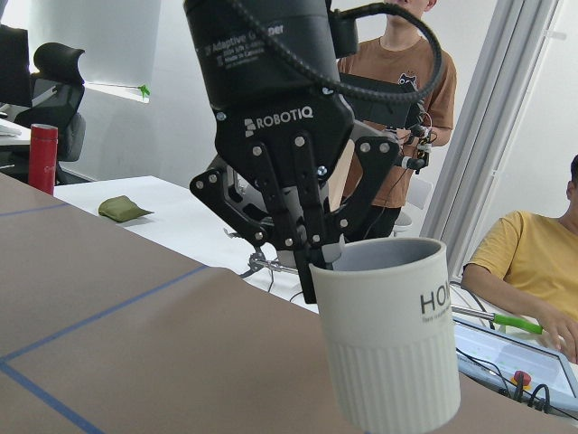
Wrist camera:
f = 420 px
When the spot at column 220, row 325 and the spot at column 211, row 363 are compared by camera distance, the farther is the spot at column 220, row 325.
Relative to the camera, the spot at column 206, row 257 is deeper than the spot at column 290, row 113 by 87.4 cm.
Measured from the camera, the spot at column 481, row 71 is 54.3 cm away.
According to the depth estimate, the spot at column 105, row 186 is 147.0 cm from the camera.
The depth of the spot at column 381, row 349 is 22.3 cm.
